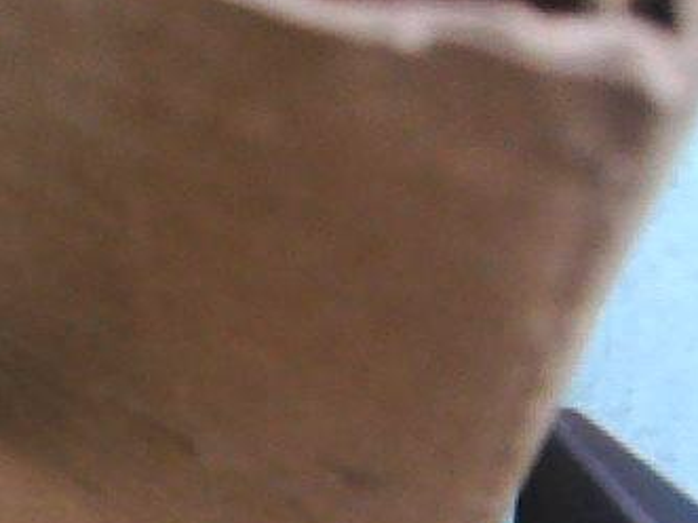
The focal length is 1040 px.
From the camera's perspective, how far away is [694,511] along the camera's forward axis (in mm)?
101

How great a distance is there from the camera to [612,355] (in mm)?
230

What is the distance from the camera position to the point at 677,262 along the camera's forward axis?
0.241 metres

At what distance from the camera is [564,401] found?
0.708 ft

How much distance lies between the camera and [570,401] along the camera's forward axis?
22.5 cm
